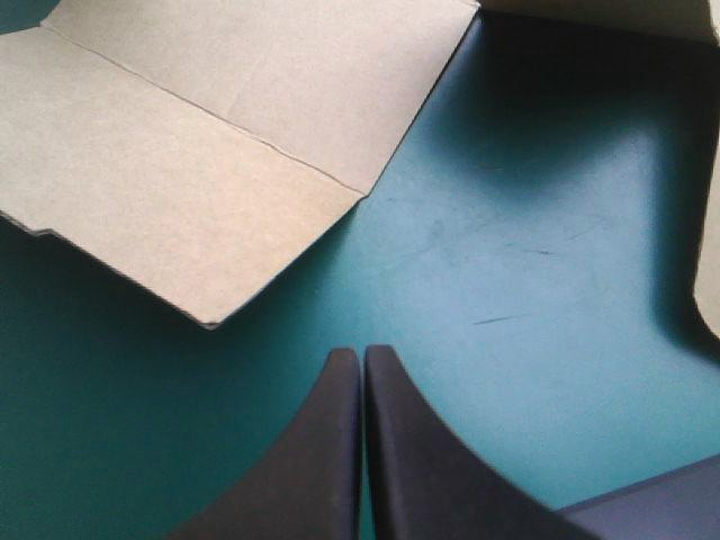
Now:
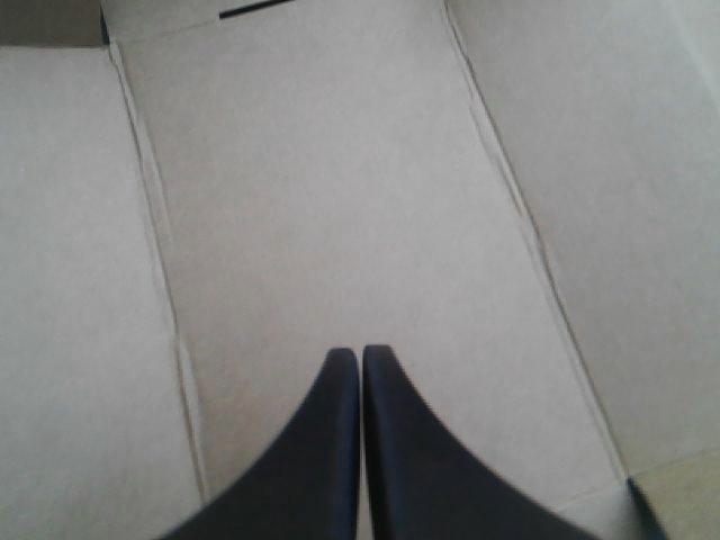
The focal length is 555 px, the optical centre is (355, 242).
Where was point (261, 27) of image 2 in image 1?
out of view
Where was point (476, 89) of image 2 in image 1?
out of view
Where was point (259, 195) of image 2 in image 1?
out of view
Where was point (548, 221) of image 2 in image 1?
out of view
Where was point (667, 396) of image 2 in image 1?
out of view
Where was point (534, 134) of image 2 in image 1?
out of view
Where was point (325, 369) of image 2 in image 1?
on the gripper
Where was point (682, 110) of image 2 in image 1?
out of view
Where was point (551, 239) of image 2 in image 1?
out of view
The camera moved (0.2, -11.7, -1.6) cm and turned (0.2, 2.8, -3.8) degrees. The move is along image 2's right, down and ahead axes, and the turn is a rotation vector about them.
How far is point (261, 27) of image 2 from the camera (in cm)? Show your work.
Same point in image 1: out of view, so can't triangulate
Estimated depth ≈ 30.5 cm
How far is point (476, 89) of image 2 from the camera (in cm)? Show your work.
Same point in image 1: out of view, so can't triangulate
Estimated depth ≈ 29.4 cm
